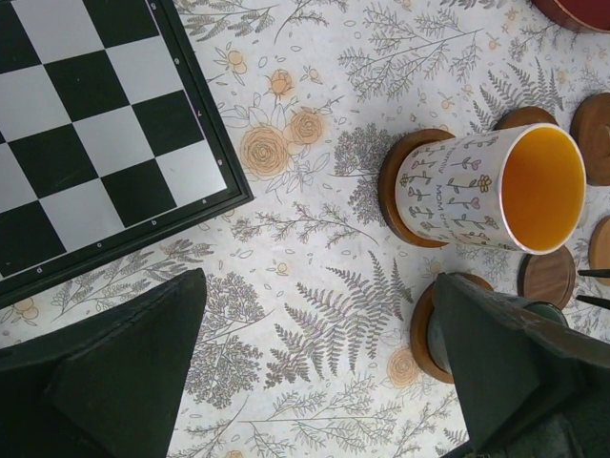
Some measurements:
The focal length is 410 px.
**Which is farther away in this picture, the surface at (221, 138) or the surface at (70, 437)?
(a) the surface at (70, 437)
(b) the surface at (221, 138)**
(b) the surface at (221, 138)

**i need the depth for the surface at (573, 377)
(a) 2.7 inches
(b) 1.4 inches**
(a) 2.7 inches

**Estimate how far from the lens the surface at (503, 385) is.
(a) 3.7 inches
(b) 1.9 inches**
(a) 3.7 inches

